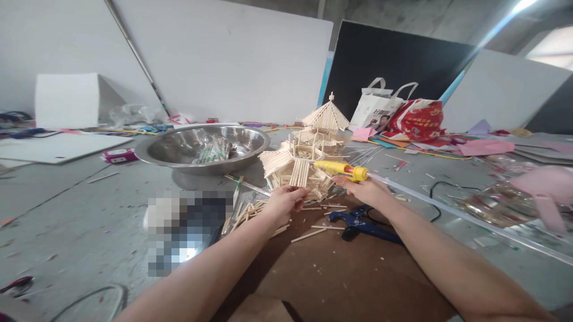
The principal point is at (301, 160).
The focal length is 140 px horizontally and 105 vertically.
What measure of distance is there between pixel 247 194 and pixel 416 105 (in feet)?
2.979

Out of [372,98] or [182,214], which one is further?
[372,98]

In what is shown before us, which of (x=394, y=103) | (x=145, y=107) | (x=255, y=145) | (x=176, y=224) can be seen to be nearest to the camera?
(x=176, y=224)

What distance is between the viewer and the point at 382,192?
0.222m

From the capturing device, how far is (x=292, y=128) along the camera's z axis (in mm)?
863

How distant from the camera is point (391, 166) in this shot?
0.562m

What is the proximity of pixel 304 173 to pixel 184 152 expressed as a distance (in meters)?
0.388

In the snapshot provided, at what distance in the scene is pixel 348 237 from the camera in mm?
285

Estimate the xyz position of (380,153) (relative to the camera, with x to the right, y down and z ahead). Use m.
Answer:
(0.368, -0.041, 0.658)

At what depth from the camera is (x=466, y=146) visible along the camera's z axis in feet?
2.476

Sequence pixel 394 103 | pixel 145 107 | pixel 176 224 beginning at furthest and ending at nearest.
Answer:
1. pixel 394 103
2. pixel 145 107
3. pixel 176 224

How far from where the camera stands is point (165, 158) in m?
0.398

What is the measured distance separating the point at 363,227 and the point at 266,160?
0.954 ft

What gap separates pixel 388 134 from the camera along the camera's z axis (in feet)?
2.807

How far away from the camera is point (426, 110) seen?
2.238 feet

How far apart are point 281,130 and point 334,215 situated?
2.117 ft

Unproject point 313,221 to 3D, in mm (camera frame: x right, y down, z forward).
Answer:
(26, 181, 312)

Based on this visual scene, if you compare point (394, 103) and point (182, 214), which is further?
point (394, 103)

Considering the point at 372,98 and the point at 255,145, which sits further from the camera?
the point at 372,98

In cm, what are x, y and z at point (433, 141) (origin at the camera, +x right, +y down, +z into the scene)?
(75.8, -13.8, 81.2)

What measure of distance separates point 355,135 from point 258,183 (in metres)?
0.642

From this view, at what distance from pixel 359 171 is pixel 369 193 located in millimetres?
51

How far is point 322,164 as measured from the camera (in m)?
0.272
